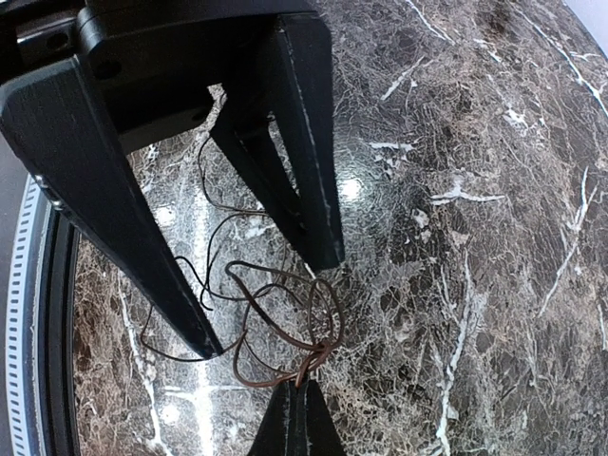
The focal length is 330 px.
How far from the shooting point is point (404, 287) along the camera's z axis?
0.234m

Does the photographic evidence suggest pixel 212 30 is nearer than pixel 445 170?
Yes

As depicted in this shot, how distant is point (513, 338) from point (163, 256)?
25.7cm

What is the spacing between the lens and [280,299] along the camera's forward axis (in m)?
0.245

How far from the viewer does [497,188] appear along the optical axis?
246 millimetres

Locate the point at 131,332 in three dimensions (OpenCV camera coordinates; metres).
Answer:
(-0.144, 0.091, 0.252)

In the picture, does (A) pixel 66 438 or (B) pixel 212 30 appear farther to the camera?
(A) pixel 66 438

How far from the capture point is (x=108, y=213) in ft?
0.198

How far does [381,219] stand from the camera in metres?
0.253

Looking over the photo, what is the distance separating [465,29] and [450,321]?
1.108 feet

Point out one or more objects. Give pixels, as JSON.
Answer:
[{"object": "dark cable", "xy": [285, 328]}]

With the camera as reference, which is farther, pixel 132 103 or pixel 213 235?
pixel 213 235

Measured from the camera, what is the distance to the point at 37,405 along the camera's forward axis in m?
0.235

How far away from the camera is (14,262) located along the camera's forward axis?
0.293 m

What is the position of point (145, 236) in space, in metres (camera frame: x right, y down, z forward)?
(-0.033, 0.002, 0.066)

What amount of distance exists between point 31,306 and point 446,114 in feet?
1.566

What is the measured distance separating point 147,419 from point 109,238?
0.245 metres

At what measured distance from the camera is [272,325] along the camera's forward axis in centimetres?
23.2
